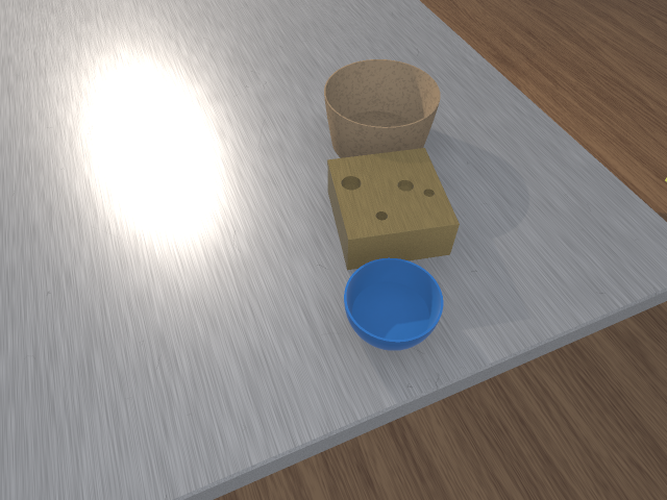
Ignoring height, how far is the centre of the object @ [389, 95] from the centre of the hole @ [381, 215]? 13.9 cm.
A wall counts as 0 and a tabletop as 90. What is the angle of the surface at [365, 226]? 90°.
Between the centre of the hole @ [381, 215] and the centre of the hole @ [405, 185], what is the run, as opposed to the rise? 4.0 cm.
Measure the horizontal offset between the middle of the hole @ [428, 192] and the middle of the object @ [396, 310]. 10.0 cm.
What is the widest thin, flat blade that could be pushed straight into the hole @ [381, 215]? 0.9 cm.
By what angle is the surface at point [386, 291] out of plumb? 90°.
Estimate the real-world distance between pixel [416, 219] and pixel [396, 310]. 7.3 cm.
